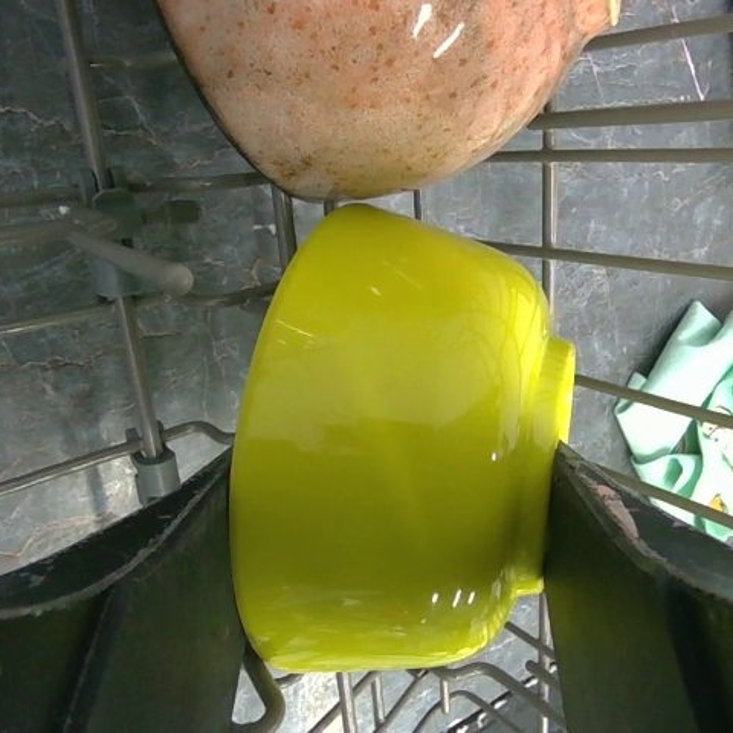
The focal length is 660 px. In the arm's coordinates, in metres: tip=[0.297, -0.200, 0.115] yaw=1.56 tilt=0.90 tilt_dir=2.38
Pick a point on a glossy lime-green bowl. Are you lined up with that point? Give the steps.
Glossy lime-green bowl: pixel (406, 419)
Where the gripper would land if lowered straight down: (199, 360)
Error right in the image ≈ -0.017 m (measured parallel to the ground, though from here the point appears right of the landing spot)
Error up in the image ≈ 0.018 m (measured parallel to the ground, though from here the point appears below the landing spot)
Image right, in the arm's axes = (cos(yaw), sin(yaw)) = (cos(1.56), sin(1.56)) = (0.011, 1.000)
Image up, in the arm's axes = (-sin(yaw), cos(yaw)) = (-1.000, 0.011)
Move = error right × image right + error up × image up = -0.017 × (0.011, 1.000) + 0.018 × (-1.000, 0.011) = (-0.018, -0.017) m
New position = tip + move = (0.297, -0.200) + (-0.018, -0.017) = (0.279, -0.217) m
Distance to move = √((-0.018)² + (-0.017)²) = 0.025 m
Lined up (within 0.02 m)? 0.025 ≥ 0.02, so no
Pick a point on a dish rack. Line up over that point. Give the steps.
Dish rack: pixel (106, 213)
Where the gripper would land if lowered straight down: (199, 360)
Error right in the image ≈ -0.037 m
Error up in the image ≈ 0.052 m
Image right, in the arm's axes = (cos(yaw), sin(yaw)) = (cos(1.56), sin(1.56)) = (0.011, 1.000)
Image up, in the arm's axes = (-sin(yaw), cos(yaw)) = (-1.000, 0.011)
Move = error right × image right + error up × image up = -0.037 × (0.011, 1.000) + 0.052 × (-1.000, 0.011) = (-0.052, -0.036) m
New position = tip + move = (0.297, -0.200) + (-0.052, -0.036) = (0.245, -0.236) m
Distance to move = √((-0.052)² + (-0.036)²) = 0.063 m
Lined up to begin with (within 0.02 m)? 0.063 ≥ 0.02, so no
